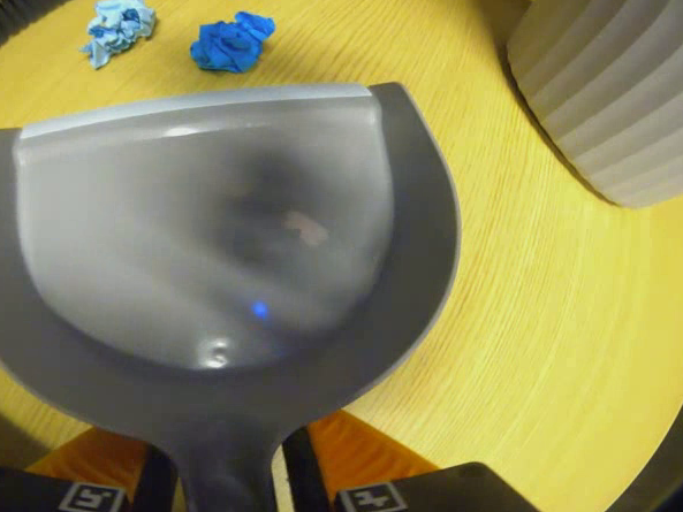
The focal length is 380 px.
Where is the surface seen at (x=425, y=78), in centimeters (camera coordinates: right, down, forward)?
(6.2, -12.3, 20.8)

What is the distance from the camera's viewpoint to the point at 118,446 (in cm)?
8.7

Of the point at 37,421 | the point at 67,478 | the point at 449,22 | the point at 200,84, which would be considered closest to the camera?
the point at 67,478

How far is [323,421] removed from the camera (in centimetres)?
11.9

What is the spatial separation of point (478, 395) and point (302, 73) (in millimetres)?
220

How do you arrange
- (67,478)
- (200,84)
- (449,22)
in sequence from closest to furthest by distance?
1. (67,478)
2. (200,84)
3. (449,22)

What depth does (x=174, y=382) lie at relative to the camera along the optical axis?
129mm

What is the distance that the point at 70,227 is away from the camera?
0.132m

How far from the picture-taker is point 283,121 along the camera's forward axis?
164 mm

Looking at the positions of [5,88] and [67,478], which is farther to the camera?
[5,88]

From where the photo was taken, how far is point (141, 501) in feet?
0.206

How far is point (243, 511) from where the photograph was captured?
0.078 metres

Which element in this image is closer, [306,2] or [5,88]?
[5,88]

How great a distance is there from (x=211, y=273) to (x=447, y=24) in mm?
274

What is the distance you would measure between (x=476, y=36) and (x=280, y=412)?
12.51 inches

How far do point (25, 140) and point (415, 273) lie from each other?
0.199m

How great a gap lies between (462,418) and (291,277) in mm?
125

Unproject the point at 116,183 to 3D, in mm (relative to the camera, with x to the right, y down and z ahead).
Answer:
(-100, -38, 140)

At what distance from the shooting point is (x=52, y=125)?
4.92 inches

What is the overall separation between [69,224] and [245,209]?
83mm

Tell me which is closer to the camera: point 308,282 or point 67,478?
point 67,478

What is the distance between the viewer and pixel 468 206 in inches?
7.60

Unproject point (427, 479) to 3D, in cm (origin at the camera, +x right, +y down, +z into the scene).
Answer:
(2.8, 6.4, 7.7)
